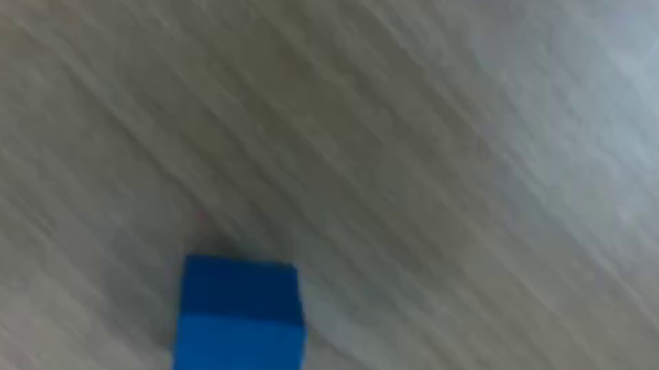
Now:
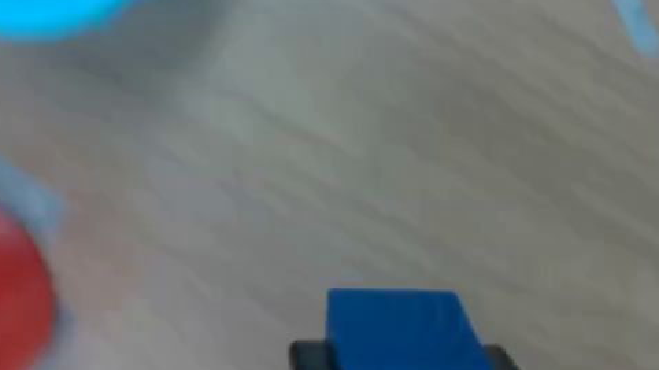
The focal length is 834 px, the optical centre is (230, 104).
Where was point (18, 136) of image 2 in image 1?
out of view
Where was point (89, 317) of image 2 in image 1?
out of view
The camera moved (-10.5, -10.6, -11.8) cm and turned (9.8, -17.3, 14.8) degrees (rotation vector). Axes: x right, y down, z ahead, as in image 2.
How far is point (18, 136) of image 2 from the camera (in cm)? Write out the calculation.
In image 1: out of view, so can't triangulate
Depth ~ 32.1 cm
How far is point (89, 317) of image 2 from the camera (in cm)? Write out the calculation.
In image 1: out of view, so can't triangulate
Depth ~ 32.7 cm
